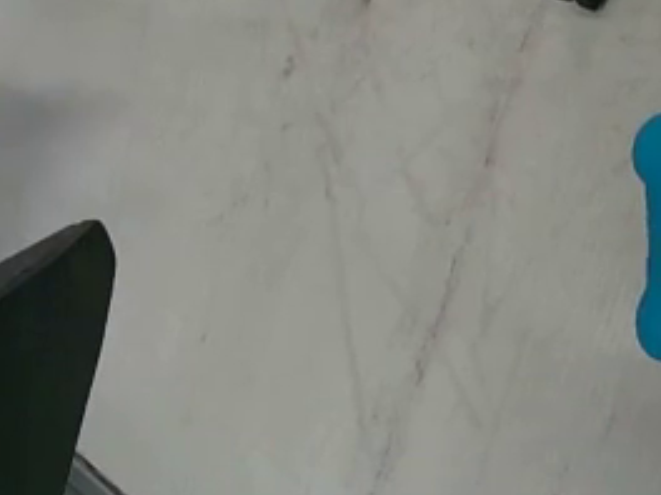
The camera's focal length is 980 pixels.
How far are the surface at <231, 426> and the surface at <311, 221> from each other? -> Roughly 0.089 meters
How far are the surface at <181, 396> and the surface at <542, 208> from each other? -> Roughly 0.194 meters
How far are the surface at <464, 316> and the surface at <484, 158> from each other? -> Roughly 0.056 meters
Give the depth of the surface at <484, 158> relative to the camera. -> Roughly 0.346 meters
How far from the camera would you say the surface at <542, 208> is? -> Roughly 0.323 meters
